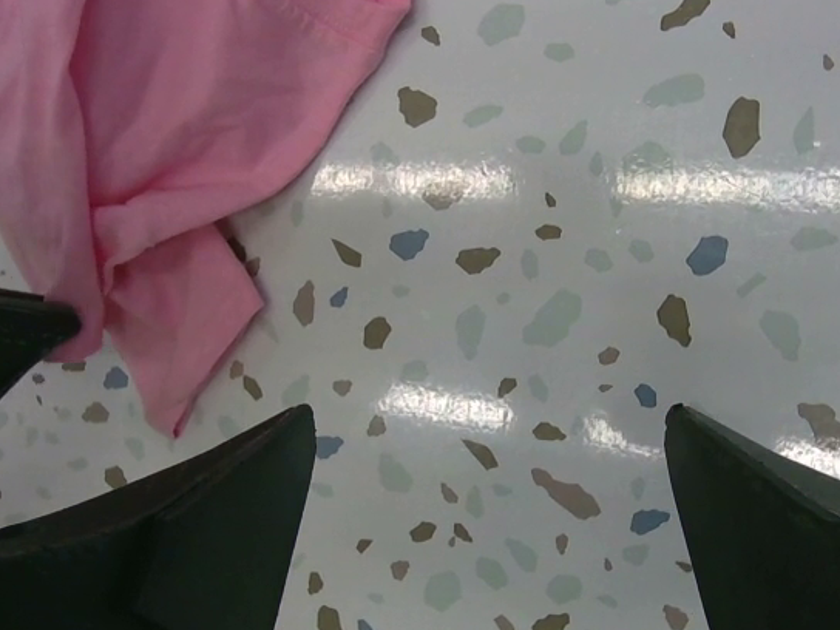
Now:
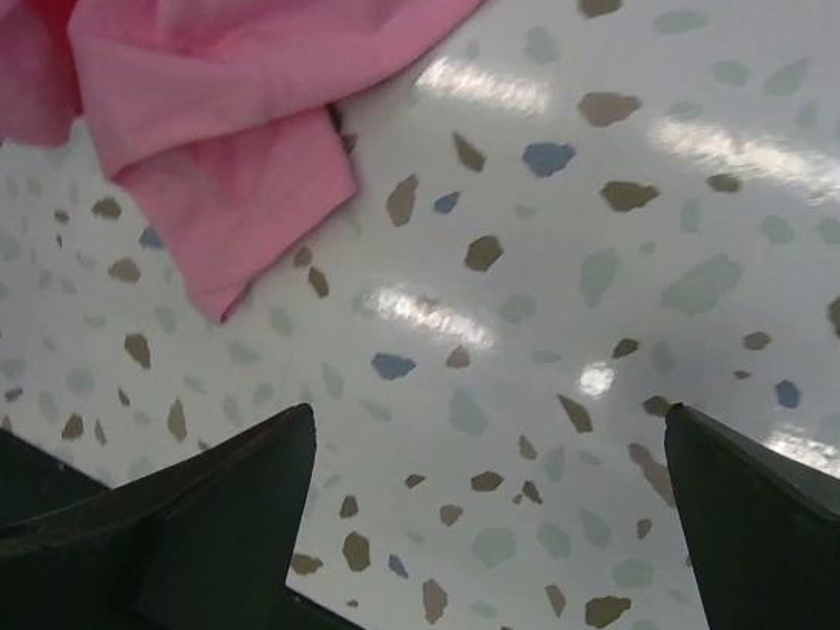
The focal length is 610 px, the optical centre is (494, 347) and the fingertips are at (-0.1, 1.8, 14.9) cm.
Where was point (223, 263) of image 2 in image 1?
[168, 382]
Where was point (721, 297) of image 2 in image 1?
[571, 325]
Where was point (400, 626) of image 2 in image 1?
out of view
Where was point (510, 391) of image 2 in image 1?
[423, 446]
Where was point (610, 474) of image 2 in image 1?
[522, 501]
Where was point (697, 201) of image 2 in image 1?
[531, 251]
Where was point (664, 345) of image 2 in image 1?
[537, 376]
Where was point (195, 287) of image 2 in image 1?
[151, 409]
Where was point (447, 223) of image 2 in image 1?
[342, 314]
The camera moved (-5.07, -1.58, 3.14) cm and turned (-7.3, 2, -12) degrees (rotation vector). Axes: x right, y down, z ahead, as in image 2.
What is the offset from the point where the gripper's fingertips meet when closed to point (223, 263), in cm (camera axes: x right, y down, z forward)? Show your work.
Same point in image 1: (168, 382)
Lens distortion: small
Corrected for the turn = (168, 382) rotated by (7.3, -2, 12) degrees = (146, 232)
Shift in x = 146 − 223 = -77 px
Pixels from centre = 146 − 494 = -348 px
Depth = (focal length × move right − pixels from centre × move ahead) ÷ shift = (610 × (-5.07) − (-348) × 3.14) ÷ (-77) = (-3092.7 − (-1092.72)) ÷ (-77) = -1999.98 ÷ (-77) = 26.0 cm
Right of the camera ≈ -11.7 cm
Down from the camera ≈ -3.6 cm
Offset = (right, down, depth) − fingertips = (-11.7, -3.6, 26.0) − (-0.1, 1.8, 14.9) = (-11.6, -5.4, 11.1) cm
Between the fingers? no
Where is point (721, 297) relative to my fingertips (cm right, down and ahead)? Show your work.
Same point in image 1: (571, 325)
Lens distortion: small
Corrected for the turn = (571, 325) rotated by (7.3, -2, 12) degrees = (561, 262)
Shift in x = 561 − 721 = -160 px
Pixels from centre = 561 − 494 = 67 px
Depth = (focal length × move right − pixels from centre × move ahead) ÷ shift = (610 × (-5.07) − 67 × 3.14) ÷ (-160) = (-3092.7 − 210.38) ÷ (-160) = -3303.08 ÷ (-160) = 20.6 cm
Right of the camera = (x − centre x) × depth ÷ focal length = (721 − 494) × 20.6 ÷ 610 = 7.7 cm
Down from the camera = (y − centre y) × depth ÷ focal length = (297 − 347) × 20.6 ÷ 610 = -1.7 cm
Offset = (right, down, depth) − fingertips = (7.7, -1.7, 20.6) − (-0.1, 1.8, 14.9) = (7.8, -3.5, 5.7) cm
Between the fingers? no
